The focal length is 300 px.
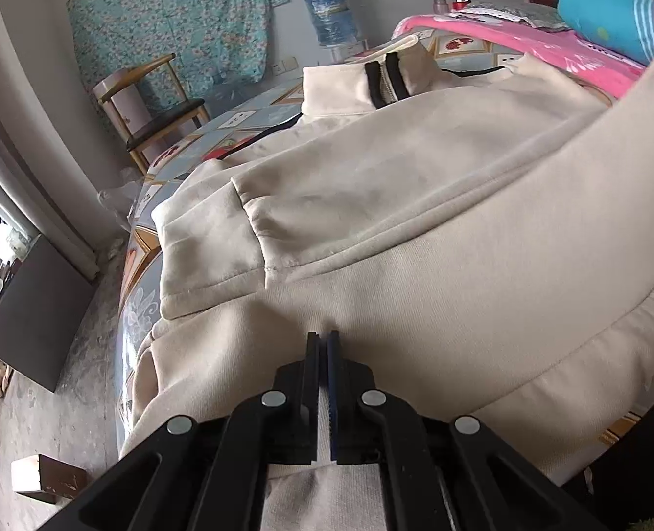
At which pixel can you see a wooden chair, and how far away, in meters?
[150, 103], 1.396 meters

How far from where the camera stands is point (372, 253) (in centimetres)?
14.3

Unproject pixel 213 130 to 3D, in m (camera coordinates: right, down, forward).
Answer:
(-0.187, -0.224, 0.438)

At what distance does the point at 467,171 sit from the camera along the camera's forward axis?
164 mm

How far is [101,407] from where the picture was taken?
27.49 inches

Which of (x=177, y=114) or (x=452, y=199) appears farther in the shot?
(x=177, y=114)

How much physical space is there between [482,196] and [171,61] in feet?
6.363

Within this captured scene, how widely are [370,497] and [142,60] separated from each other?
205.1 centimetres

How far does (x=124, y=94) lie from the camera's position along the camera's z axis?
3.811 ft

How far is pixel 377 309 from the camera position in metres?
0.123

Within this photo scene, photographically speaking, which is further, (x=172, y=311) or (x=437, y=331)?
(x=172, y=311)

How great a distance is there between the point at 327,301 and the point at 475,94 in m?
0.233

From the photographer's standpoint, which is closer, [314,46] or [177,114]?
[177,114]

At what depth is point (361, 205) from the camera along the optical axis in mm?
168

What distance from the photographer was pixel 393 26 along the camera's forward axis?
1539mm

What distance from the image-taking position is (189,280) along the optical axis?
15.0cm

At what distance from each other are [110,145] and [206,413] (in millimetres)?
1889

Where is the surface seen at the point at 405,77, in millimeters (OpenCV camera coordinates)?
(80, -191, 256)

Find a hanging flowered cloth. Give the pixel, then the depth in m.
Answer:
(174, 30), 1.180 m

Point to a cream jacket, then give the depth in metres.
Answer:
[419,230], 0.144 metres
